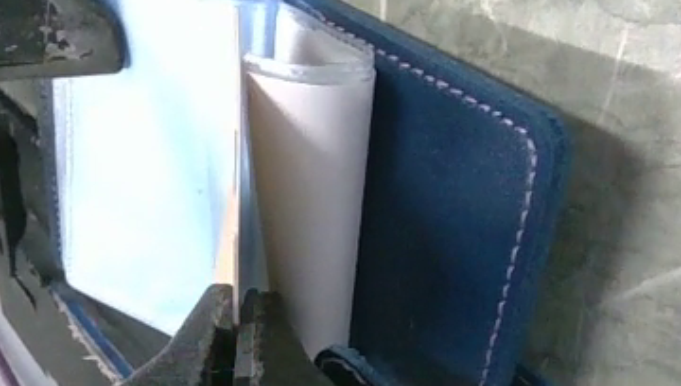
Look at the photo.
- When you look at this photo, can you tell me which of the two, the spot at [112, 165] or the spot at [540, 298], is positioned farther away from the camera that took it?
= spot at [112, 165]
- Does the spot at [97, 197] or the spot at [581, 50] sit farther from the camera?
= spot at [97, 197]
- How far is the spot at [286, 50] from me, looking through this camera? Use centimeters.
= 15.2
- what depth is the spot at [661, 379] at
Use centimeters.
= 11.6
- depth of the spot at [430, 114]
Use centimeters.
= 13.5
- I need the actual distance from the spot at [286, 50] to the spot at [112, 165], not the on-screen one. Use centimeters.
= 7.9
